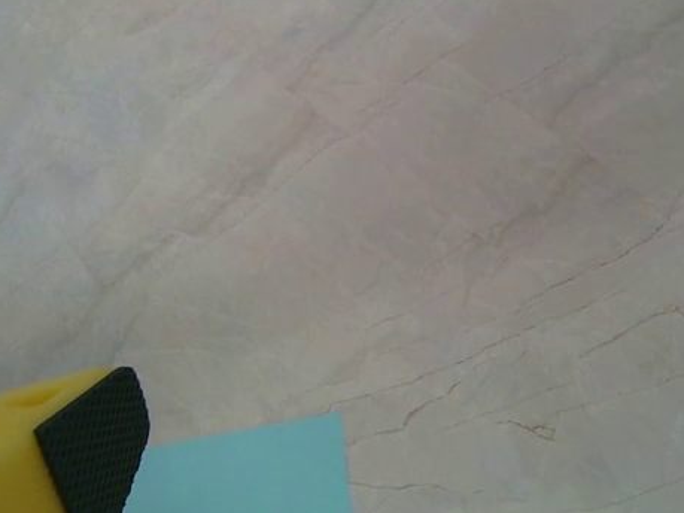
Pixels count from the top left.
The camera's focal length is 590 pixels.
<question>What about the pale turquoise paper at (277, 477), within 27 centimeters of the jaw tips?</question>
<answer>yes</answer>
